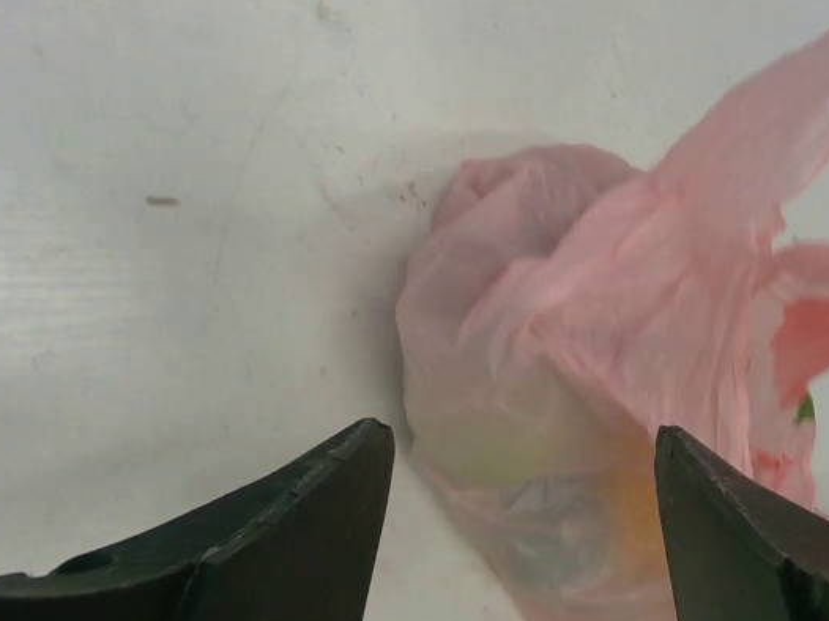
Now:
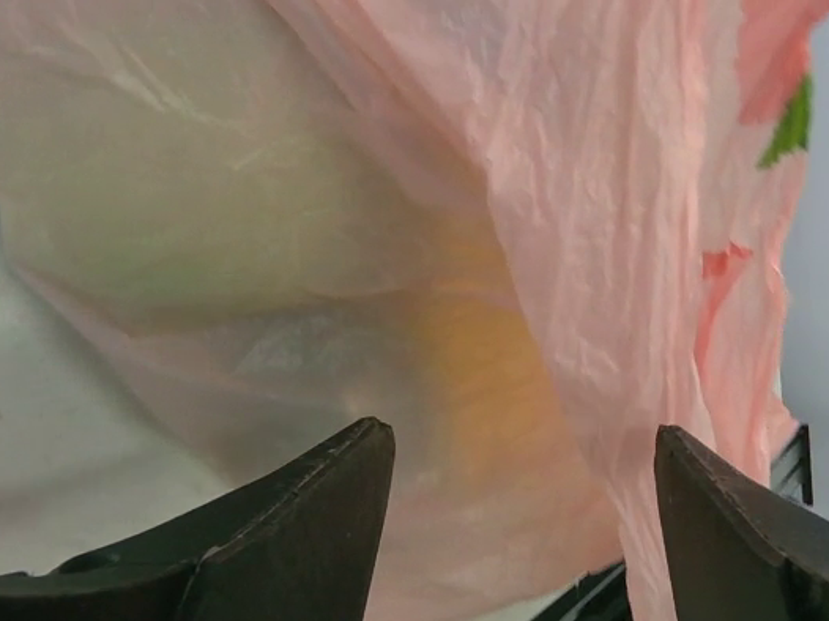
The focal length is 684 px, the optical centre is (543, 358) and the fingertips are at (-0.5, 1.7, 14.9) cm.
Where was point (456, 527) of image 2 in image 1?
[622, 603]
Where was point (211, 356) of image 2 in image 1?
[497, 502]
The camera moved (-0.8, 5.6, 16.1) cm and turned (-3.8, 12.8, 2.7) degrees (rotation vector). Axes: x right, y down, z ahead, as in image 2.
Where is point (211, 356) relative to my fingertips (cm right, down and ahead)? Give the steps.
In image 1: (497, 502)
Lens distortion: small
Without the rotation = (497, 502) rotated by (3.8, -12.8, -2.7) degrees = (346, 466)
Disparity in x = 346 - 211 = 135 px
Pixels from centre = 346 - 543 = -197 px
Depth = (focal length * move right - pixels from centre * move ahead) / disparity = (684 * (-0.8) - (-197) * 16.1) / 135 = (-547.2 - (-3171.7)) / 135 = 2624.5 / 135 = 19.4 cm
Right of the camera = (x - centre x) * depth / focal length = (211 - 543) * 19.4 / 684 = -9.4 cm
Down from the camera = (y - centre y) * depth / focal length = (356 - 358) * 19.4 / 684 = -0.1 cm
From the fingertips = (right, down, depth) - fingertips = (-9.4, -0.1, 19.4) - (-0.5, 1.7, 14.9) = (-8.9, -1.8, 4.5) cm
Between the fingers? no
